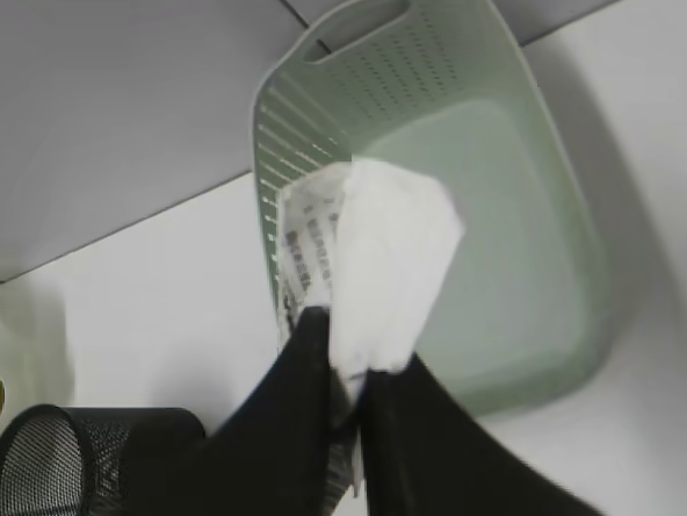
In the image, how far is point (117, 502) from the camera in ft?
1.06

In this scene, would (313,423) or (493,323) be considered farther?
(493,323)

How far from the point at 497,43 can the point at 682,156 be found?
0.11 m

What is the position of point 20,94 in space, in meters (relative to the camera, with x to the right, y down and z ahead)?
(-0.168, -0.085, 0.298)

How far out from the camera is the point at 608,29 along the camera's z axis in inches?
12.68

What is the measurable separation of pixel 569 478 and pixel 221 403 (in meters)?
0.22

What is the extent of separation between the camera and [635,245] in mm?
291

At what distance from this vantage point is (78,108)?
31.9cm

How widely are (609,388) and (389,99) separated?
0.20m

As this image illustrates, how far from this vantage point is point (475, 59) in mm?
326

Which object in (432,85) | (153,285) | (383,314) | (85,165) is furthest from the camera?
(153,285)

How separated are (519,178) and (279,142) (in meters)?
0.14

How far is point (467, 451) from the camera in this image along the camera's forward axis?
0.07 metres

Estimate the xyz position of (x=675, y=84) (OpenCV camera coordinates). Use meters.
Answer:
(0.177, -0.092, 0.299)

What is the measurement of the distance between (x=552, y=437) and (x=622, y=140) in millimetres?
161

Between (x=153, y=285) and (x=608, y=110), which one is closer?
(x=608, y=110)

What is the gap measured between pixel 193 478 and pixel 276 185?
0.26 m

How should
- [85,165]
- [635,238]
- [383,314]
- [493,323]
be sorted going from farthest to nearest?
1. [85,165]
2. [493,323]
3. [635,238]
4. [383,314]

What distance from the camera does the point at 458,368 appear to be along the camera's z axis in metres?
0.32

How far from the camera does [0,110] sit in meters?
0.31

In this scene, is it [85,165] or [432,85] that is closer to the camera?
[432,85]

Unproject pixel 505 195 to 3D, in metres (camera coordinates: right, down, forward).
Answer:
(0.095, -0.036, 0.330)

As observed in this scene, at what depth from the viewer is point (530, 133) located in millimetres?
322
